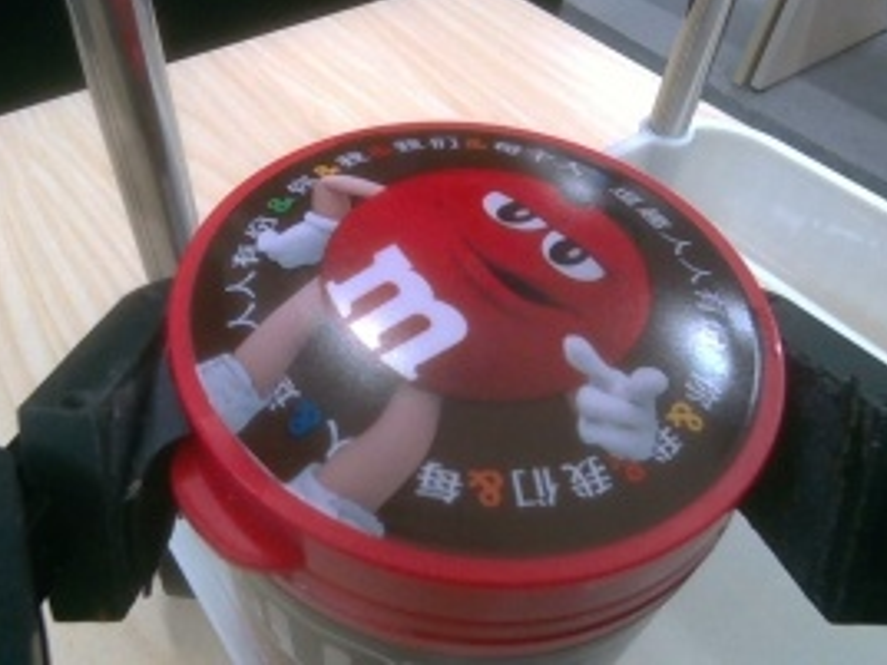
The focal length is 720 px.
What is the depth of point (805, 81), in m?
1.675
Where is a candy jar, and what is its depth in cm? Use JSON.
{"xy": [471, 352], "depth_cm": 7.5}
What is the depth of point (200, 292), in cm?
8.0
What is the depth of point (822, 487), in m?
0.075
